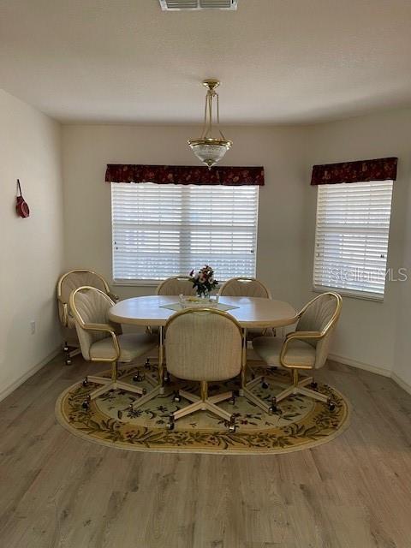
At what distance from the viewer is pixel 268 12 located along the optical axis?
1.93 m

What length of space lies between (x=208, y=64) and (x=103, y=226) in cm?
248

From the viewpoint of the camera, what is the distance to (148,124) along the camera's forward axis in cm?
438

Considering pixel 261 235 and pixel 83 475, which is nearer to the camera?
pixel 83 475

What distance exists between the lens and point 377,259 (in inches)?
155

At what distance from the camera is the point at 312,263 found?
4.46m

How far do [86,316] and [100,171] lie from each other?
1.99 m

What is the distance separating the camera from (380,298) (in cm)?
393

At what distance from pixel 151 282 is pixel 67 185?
1.49 m

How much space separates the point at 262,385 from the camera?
3.60 metres

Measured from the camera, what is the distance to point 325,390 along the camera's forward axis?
11.6 ft

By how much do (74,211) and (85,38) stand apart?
255cm

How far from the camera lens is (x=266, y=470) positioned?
2.38m

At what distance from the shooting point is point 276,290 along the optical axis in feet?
15.2

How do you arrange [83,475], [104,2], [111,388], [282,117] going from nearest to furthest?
[104,2], [83,475], [111,388], [282,117]

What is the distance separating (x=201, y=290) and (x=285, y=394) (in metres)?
1.11

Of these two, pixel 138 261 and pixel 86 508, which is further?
pixel 138 261

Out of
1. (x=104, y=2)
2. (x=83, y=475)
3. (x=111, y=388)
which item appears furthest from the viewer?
(x=111, y=388)

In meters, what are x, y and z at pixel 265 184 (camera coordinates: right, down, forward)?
(0.69, -1.03, 4.49)

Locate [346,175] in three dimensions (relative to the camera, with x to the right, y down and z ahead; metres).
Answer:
(1.45, -1.02, 4.02)

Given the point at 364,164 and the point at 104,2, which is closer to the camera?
the point at 104,2

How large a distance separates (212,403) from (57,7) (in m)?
2.68

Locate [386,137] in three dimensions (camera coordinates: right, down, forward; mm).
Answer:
(1752, -1321, 3777)
